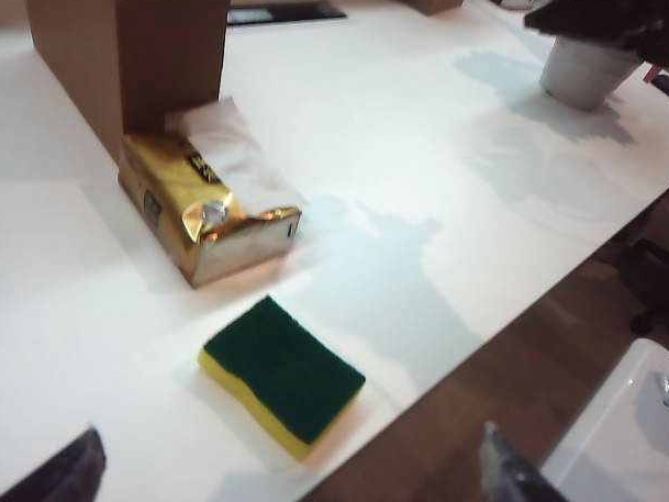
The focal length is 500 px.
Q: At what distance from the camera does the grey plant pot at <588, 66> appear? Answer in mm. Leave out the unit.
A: 832
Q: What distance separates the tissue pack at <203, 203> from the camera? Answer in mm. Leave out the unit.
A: 393
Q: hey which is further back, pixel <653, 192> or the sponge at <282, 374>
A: pixel <653, 192>
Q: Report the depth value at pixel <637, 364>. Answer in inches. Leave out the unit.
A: 20.0
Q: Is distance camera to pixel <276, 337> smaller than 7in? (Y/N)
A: N
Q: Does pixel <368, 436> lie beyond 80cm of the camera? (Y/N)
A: N
